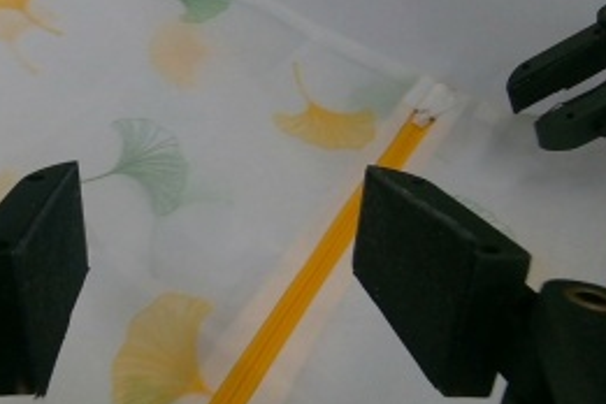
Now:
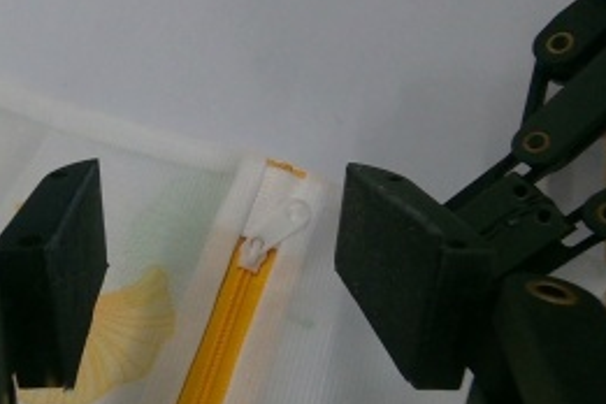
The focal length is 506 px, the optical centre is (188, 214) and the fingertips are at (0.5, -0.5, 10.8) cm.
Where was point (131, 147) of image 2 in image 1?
[354, 58]
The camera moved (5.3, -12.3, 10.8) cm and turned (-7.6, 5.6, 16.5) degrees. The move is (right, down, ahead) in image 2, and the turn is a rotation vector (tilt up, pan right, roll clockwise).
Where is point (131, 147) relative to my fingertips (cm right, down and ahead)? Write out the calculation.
In image 1: (354, 58)
Lens distortion: small
With the camera's turn undone = (354, 58) rotated by (7.6, -5.6, -16.5) degrees = (247, -50)
Shift in y = -50 − 147 = -197 px
Pixels from centre = -50 − 214 = -264 px
Depth = (focal length × move down − pixels from centre × move ahead) ÷ shift = (506 × (-12.3) − (-264) × 10.8) ÷ (-197) = (-6223.8 − (-2851.2)) ÷ (-197) = -3372.6 ÷ (-197) = 17.1 cm
Right of the camera = (x − centre x) × depth ÷ focal length = (131 − 188) × 17.1 ÷ 506 = -1.9 cm
Down from the camera = (y − centre y) × depth ÷ focal length = (147 − 214) × 17.1 ÷ 506 = -2.3 cm
From the fingertips = (right, down, depth) − fingertips = (-1.9, -2.3, 17.1) − (0.5, -0.5, 10.8) = (-2.4, -1.8, 6.3) cm
Between the fingers? no
